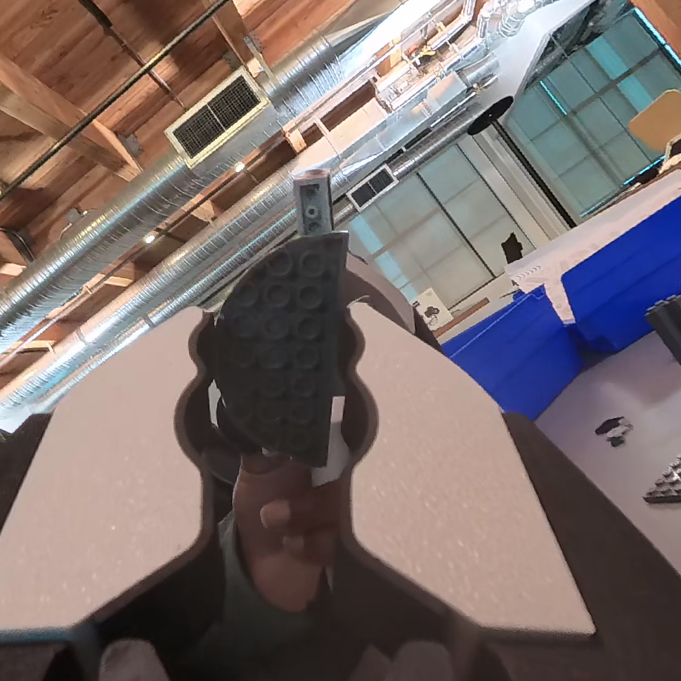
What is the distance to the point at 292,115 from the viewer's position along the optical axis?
13.377 ft

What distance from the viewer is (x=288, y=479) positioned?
0.752 feet

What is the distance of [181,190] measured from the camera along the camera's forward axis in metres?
4.01

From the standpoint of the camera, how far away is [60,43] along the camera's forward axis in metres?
3.31

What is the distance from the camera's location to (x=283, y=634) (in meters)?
0.31

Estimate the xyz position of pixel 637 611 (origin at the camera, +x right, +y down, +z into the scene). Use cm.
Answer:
(3.3, 3.1, 6.9)

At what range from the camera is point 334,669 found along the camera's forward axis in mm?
321

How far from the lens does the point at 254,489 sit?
242mm

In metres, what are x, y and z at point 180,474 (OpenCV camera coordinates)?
(-0.024, 0.020, 0.079)

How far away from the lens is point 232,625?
30.8cm

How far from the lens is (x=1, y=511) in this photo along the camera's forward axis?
0.07m
